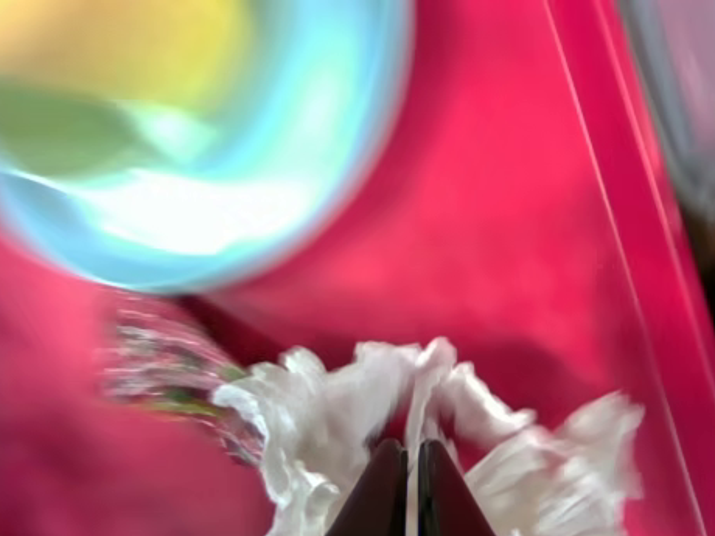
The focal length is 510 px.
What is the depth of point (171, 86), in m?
0.153
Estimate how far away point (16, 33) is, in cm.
10.7
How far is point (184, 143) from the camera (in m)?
0.178
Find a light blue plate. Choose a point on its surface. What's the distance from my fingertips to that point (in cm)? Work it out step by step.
Where the fingertips would meet: at (409, 463), depth ~ 9.5 cm
Light blue plate: at (168, 233), depth ~ 19.1 cm
Ahead = object depth - fingertip depth = 19.1 - 9.5 = 9.6 cm
Right of the fingertips ~ -9.2 cm
Down from the fingertips ~ -5.2 cm
Distance = sqrt(ahead**2 + right**2 + down**2) = sqrt(9.6**2 + (-9.2)**2 + (-5.2)**2) = 14.3 cm
